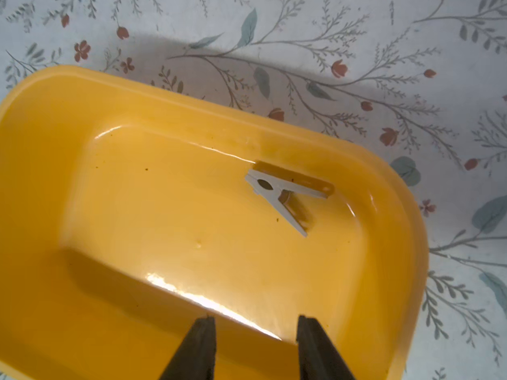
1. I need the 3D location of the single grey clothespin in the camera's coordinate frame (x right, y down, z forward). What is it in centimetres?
2.1, 0.9, 19.2
